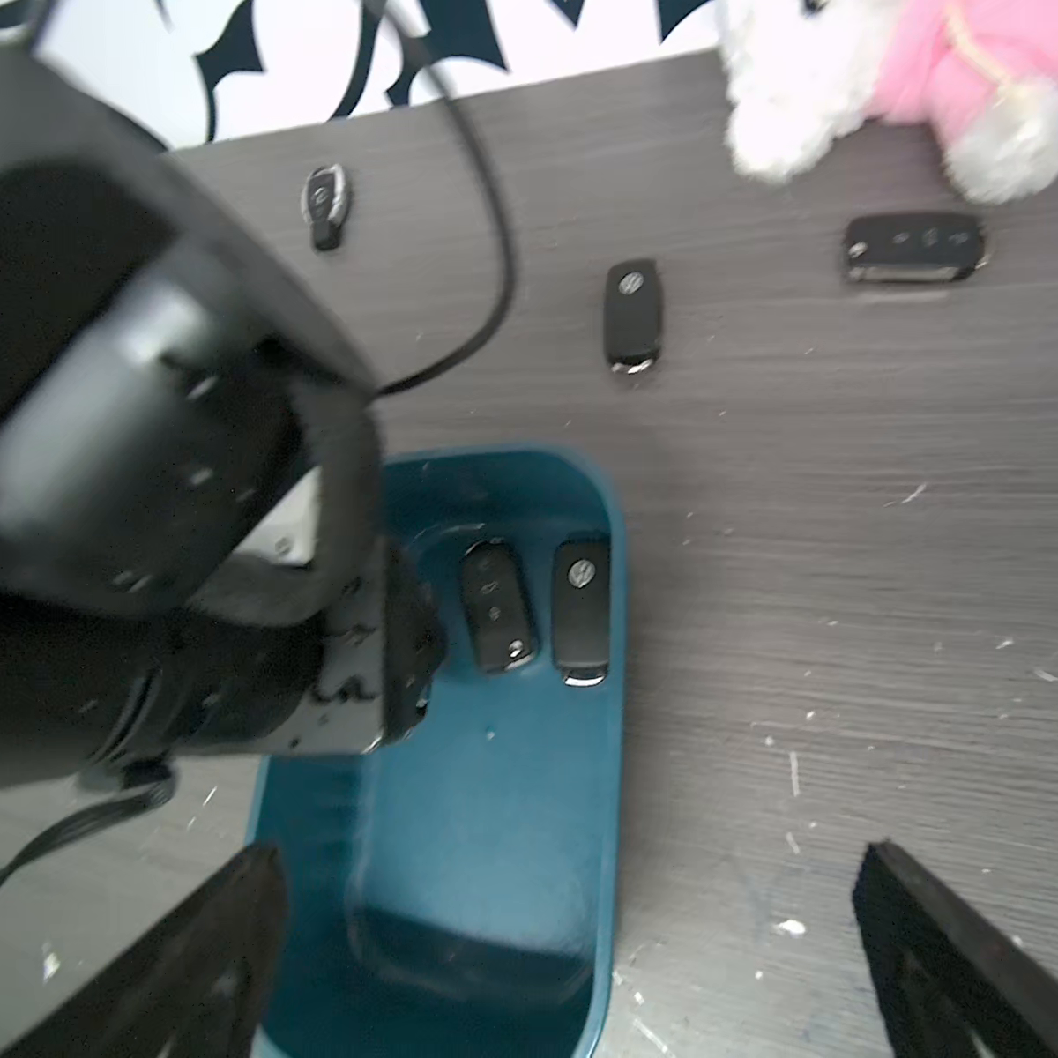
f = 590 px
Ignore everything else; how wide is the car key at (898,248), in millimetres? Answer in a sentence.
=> From the image, the width of the car key at (898,248) is estimated at 36 millimetres.
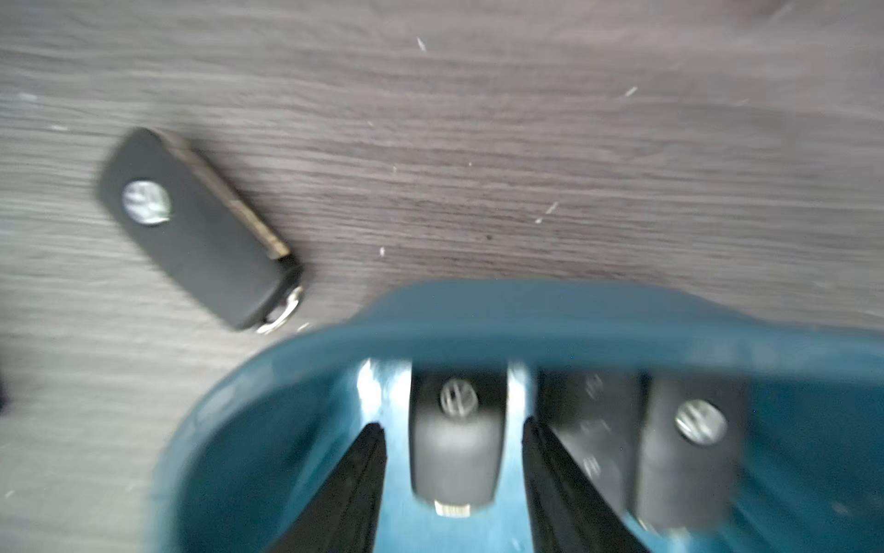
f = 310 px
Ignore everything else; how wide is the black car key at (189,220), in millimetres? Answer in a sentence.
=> From the image, the width of the black car key at (189,220) is estimated at 34 millimetres.
